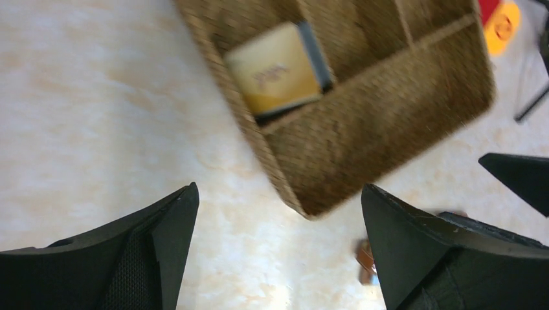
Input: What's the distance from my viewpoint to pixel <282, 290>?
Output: Its depth is about 345 mm.
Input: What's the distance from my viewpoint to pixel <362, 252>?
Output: Its depth is about 355 mm.
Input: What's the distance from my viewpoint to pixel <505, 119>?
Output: Its depth is about 393 mm.
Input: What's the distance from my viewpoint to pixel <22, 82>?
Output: Its depth is about 232 mm.
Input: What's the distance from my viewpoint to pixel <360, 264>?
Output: Its depth is about 371 mm.
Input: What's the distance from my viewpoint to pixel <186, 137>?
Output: Its depth is about 278 mm.
